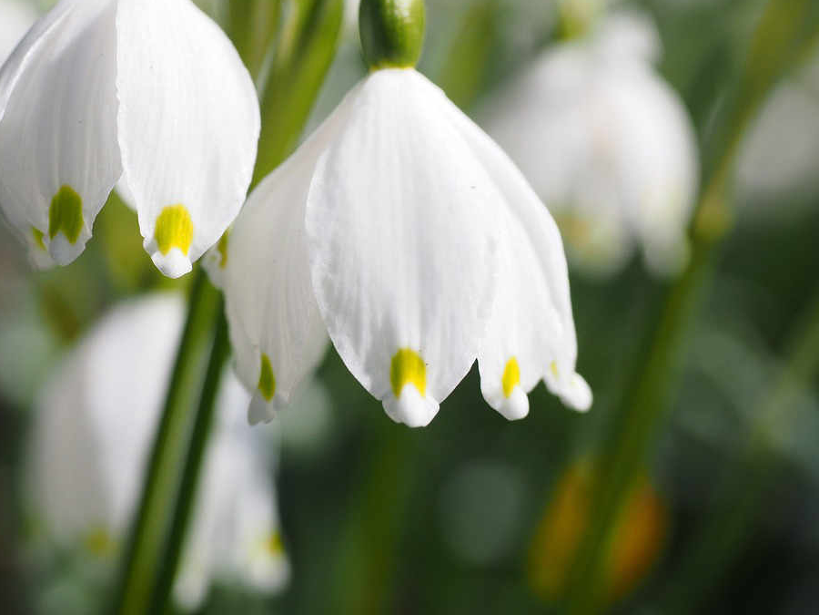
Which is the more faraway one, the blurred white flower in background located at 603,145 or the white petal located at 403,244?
the blurred white flower in background
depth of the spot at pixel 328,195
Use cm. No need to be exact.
around 10 cm
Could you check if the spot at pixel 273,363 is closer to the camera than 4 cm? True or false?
false
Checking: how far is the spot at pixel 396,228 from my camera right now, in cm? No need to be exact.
around 10 cm
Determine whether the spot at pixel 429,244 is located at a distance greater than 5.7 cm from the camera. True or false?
true
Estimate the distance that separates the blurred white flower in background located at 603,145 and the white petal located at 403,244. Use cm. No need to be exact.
around 6 cm
